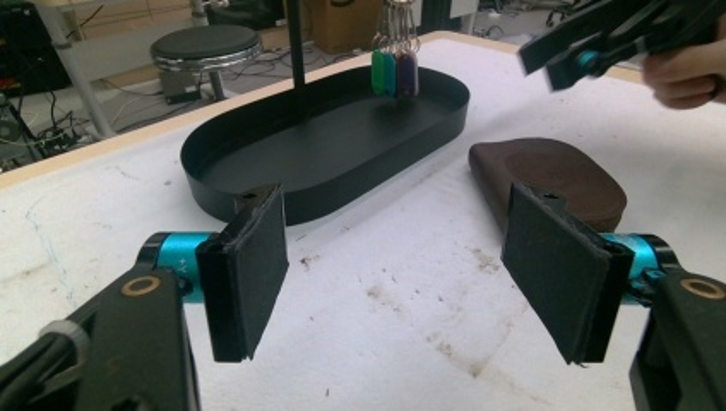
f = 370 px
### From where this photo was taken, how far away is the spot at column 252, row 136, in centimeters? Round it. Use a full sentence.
The spot at column 252, row 136 has a depth from the camera of 36 cm.

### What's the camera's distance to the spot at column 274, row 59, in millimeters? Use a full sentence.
The spot at column 274, row 59 lies at roughly 2516 mm from the camera.

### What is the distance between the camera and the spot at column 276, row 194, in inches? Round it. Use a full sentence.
The spot at column 276, row 194 appears at a camera distance of 4 in.

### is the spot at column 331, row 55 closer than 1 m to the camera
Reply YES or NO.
NO

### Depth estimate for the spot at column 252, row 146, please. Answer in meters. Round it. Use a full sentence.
From the lens, the spot at column 252, row 146 is about 0.36 m away.

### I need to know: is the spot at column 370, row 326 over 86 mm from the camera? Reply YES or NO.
YES

